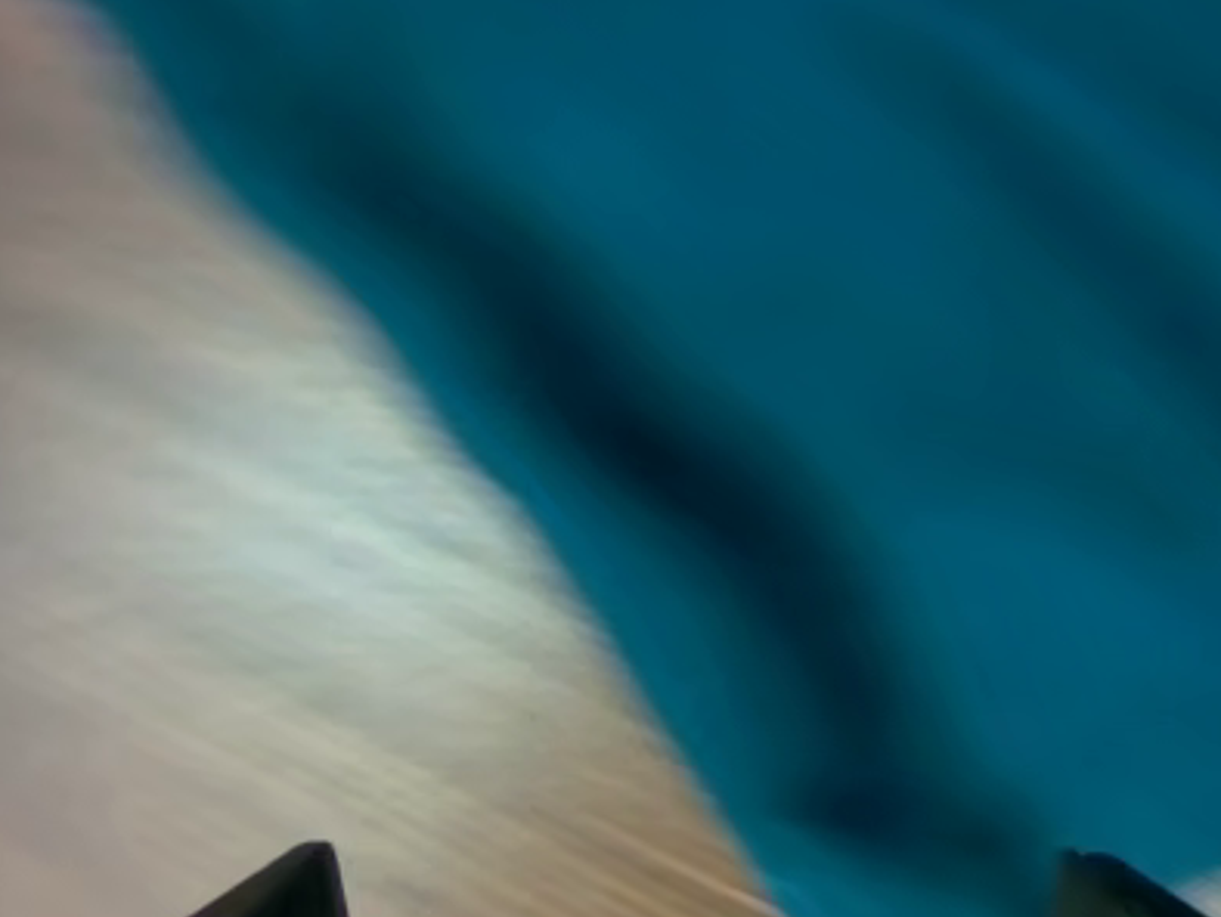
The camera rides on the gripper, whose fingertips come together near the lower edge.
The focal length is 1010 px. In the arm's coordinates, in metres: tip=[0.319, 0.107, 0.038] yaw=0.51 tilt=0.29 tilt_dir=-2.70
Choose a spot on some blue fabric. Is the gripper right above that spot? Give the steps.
Blue fabric: pixel (1055, 342)
Spot straight below the gripper: (826, 635)
Error right in the picture ≈ 0.025 m
Error up in the picture ≈ 0.043 m
Picture right, in the arm's axes = (cos(yaw), sin(yaw)) = (cos(0.51), sin(0.51)) = (0.873, 0.488)
Picture up, in the arm's axes = (-sin(yaw), cos(yaw)) = (-0.488, 0.873)
Move = error right × picture right + error up × picture up = 0.025 × (0.873, 0.488) + 0.043 × (-0.488, 0.873) = (0.001, 0.050) m
Goal = tip + move = (0.319, 0.107) + (0.001, 0.050) = (0.320, 0.157) m
Length of the move = √(0.001² + 0.050²) = 0.050 m
Lined up (within 0.02 m)? 0.050 ≥ 0.02, so no
